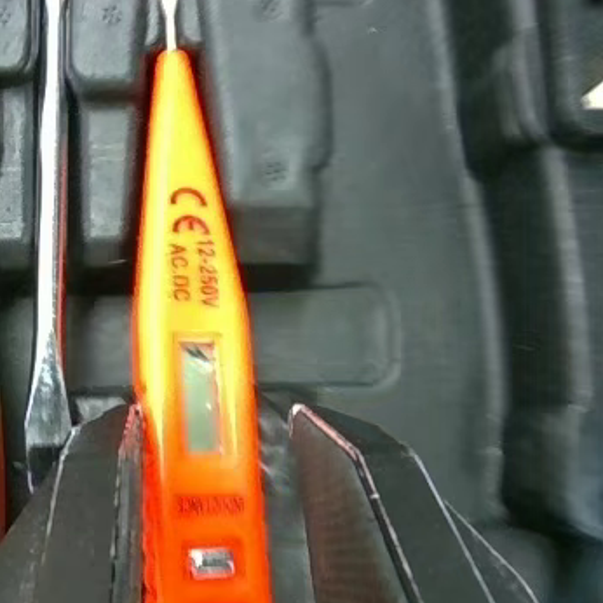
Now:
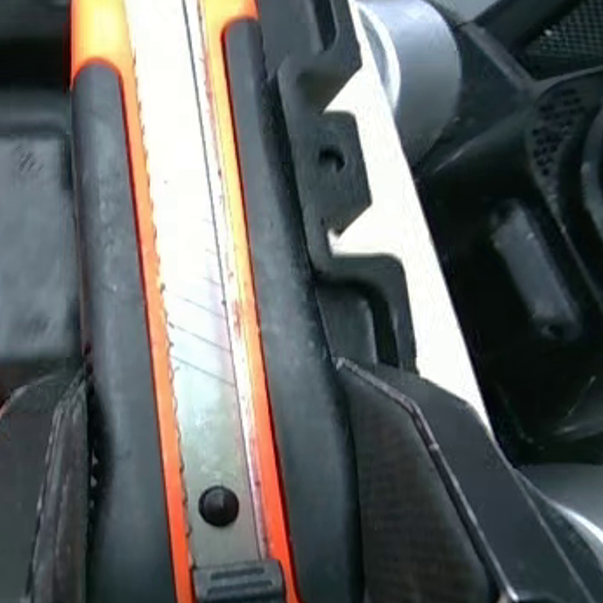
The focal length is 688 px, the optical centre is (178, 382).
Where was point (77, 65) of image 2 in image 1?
out of view
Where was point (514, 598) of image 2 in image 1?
on the gripper
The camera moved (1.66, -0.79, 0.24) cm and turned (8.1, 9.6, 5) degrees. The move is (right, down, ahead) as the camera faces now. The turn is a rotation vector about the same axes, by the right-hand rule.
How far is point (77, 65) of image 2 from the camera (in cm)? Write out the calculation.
In image 1: out of view, so can't triangulate
Depth by eye ≈ 10.6 cm
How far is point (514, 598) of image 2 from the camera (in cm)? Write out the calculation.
In image 1: it moves with the camera, so can't triangulate
Depth by eye ≈ 5.5 cm
